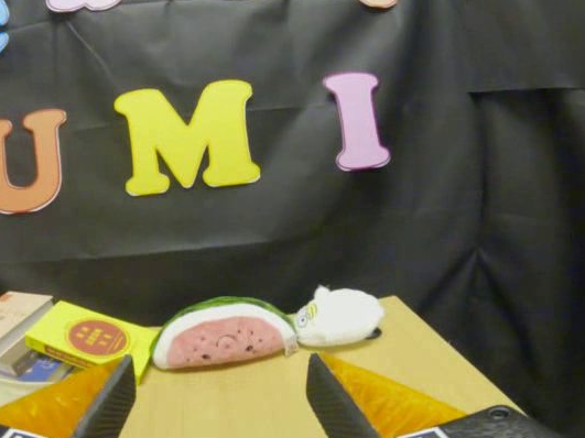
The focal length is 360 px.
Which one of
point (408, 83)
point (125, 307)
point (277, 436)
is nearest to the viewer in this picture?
point (277, 436)

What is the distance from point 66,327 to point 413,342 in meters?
0.746

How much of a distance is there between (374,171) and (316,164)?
0.184 meters

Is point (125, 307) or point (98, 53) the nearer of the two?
point (98, 53)

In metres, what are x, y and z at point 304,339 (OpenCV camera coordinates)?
(0.034, 0.296, 0.725)

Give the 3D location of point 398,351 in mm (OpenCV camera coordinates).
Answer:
(231, 315, 672)

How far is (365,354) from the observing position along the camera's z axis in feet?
2.222

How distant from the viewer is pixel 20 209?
0.777 meters

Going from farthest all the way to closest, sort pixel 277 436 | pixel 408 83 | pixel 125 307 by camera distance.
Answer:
pixel 408 83
pixel 125 307
pixel 277 436

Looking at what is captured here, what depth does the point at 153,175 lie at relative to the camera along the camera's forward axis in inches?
33.99

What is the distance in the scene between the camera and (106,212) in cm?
84.7

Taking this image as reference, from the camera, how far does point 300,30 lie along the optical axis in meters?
0.878

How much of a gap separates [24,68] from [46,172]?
36.9cm

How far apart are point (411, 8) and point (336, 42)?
34.1 centimetres

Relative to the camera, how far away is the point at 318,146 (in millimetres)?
950

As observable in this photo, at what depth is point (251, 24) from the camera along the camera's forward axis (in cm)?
83.7

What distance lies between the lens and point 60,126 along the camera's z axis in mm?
770

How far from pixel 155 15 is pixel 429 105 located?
0.865 m

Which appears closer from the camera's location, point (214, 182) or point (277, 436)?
point (277, 436)

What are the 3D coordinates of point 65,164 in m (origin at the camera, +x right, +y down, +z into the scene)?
(-0.598, -0.165, 0.796)

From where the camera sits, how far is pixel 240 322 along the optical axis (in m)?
0.669

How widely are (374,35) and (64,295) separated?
128.5cm
